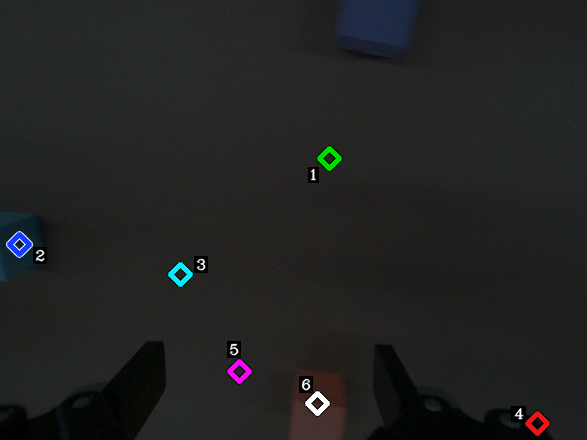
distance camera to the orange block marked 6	0.42 m
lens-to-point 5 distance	0.48 m
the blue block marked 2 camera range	0.41 m
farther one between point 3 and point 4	point 3
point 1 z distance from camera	0.39 m
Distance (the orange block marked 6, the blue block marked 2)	0.39 m
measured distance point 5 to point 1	0.31 m
